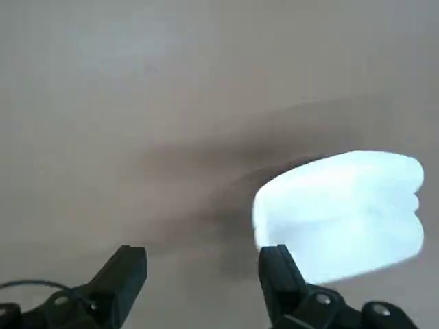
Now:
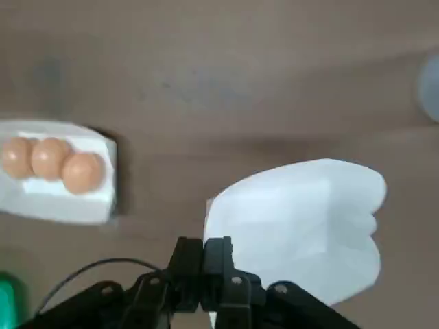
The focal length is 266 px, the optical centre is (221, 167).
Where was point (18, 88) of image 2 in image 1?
out of view
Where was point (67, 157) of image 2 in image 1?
out of view
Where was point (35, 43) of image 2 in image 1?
out of view
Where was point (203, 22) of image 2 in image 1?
out of view
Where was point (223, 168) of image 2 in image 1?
out of view
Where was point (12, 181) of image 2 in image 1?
out of view
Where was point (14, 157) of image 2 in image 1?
out of view
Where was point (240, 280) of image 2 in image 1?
on the gripper
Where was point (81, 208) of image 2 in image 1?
out of view
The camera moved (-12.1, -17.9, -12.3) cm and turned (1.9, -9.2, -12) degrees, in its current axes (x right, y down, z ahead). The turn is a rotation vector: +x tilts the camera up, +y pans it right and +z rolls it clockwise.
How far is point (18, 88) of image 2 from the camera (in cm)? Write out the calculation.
Same point in image 1: out of view, so can't triangulate
Estimated depth ≈ 34.6 cm
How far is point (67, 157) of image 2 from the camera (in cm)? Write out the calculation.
Same point in image 1: out of view, so can't triangulate
Estimated depth ≈ 33.7 cm
